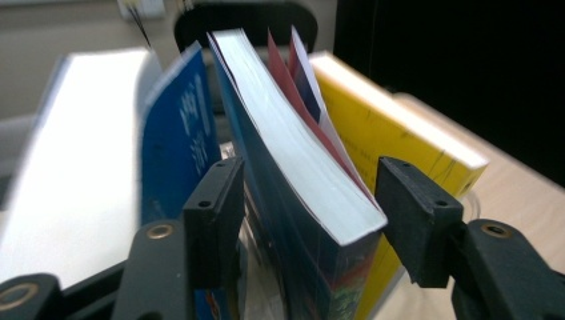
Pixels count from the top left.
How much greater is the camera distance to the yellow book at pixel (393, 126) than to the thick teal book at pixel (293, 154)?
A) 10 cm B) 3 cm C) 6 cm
C)
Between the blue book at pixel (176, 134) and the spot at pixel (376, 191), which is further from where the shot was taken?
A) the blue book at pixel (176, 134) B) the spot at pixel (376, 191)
A)
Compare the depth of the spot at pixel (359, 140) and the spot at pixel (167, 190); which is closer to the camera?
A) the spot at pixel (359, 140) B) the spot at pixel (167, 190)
B)
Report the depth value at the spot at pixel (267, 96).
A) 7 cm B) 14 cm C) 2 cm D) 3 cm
B)
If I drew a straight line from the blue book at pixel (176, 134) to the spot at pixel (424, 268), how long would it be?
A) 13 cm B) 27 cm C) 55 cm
A)
